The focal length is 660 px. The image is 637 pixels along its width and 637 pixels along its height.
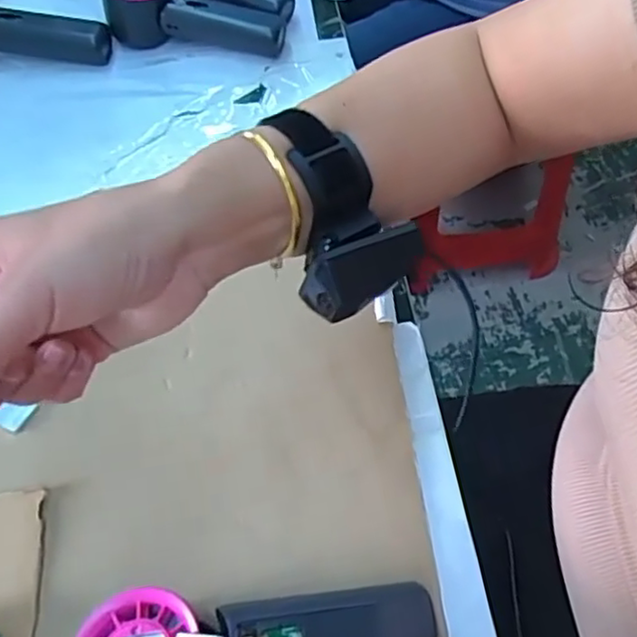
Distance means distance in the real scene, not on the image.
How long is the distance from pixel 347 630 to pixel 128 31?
509mm

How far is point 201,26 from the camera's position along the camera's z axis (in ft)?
1.89

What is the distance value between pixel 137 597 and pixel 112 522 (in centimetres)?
7.7

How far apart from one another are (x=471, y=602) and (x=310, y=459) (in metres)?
0.12

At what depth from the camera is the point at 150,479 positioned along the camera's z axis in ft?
1.30

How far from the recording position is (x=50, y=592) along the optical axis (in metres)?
0.37

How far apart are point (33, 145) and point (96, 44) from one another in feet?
0.35

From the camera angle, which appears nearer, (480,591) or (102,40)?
(480,591)

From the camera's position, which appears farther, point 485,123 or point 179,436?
point 179,436

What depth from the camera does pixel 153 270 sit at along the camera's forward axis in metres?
0.28

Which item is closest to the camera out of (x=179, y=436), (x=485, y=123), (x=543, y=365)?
(x=485, y=123)

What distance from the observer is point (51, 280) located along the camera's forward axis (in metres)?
0.26

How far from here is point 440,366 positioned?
4.059 ft

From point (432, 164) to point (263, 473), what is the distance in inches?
7.90

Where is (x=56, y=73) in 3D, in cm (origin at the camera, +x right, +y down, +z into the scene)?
(-22.5, -21.2, 58.2)

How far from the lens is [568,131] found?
34.0 centimetres

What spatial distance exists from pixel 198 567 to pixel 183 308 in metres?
0.15

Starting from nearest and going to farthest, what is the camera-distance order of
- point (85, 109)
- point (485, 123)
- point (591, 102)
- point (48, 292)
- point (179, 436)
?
1. point (48, 292)
2. point (591, 102)
3. point (485, 123)
4. point (179, 436)
5. point (85, 109)

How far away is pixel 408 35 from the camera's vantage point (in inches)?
34.37

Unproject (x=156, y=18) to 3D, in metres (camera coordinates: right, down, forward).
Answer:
(-0.139, -0.259, 0.570)

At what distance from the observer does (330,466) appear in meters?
0.40

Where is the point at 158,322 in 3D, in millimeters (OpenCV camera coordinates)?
(-73, 1, 316)

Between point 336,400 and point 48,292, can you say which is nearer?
point 48,292
